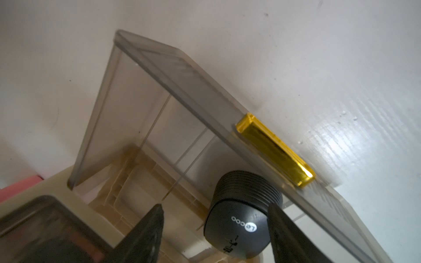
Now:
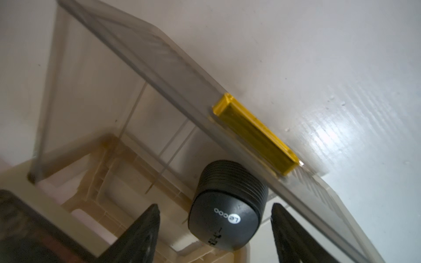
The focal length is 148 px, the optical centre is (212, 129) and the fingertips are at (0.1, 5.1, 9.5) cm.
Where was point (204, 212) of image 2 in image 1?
[221, 220]
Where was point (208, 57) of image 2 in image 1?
[226, 75]
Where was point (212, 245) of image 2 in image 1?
[226, 253]
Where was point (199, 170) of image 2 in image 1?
[215, 180]
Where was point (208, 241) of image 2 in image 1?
[223, 249]
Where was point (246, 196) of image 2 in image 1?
[262, 205]
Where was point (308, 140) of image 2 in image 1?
[321, 152]
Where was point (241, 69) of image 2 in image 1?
[256, 86]
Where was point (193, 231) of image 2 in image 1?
[208, 238]
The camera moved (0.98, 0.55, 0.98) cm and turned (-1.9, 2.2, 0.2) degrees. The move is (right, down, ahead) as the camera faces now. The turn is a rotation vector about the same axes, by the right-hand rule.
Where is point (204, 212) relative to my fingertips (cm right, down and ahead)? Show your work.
Same point in image 1: (221, 220)
Lens distortion: small
Corrected for the turn = (221, 220) rotated by (1.9, -2.2, -0.2) degrees = (215, 213)
Disparity in x = 215 - 204 = 11 px
Pixels from centre = 215 - 212 = 3 px
Depth = (focal length × move right - pixels from centre × move ahead) / disparity = (148 × 0.98 - 3 × 0.98) / 11 = (145.04 - 2.94) / 11 = 142.1 / 11 = 12.9 cm
Right of the camera ≈ -0.7 cm
Down from the camera ≈ 6.7 cm
Offset = (right, down, depth) - fingertips = (-0.7, 6.7, 12.9) - (0.1, 5.1, 9.5) = (-0.8, 1.6, 3.4) cm
Between the fingers? no
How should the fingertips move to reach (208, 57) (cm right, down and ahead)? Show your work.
Same point in image 1: (226, 75)
Lens distortion: small
Corrected for the turn = (226, 75) rotated by (1.9, -2.2, -0.2) degrees = (220, 69)
Disparity in x = 220 - 208 = 12 px
Pixels from centre = 220 - 212 = 8 px
Depth = (focal length × move right - pixels from centre × move ahead) / disparity = (148 × 0.98 - 8 × 0.98) / 12 = (145.04 - 7.84) / 12 = 137.2 / 12 = 11.4 cm
Right of the camera ≈ -0.3 cm
Down from the camera ≈ -5.2 cm
Offset = (right, down, depth) - fingertips = (-0.3, -5.2, 11.4) - (0.1, 5.1, 9.5) = (-0.4, -10.3, 1.9) cm
Between the fingers? no
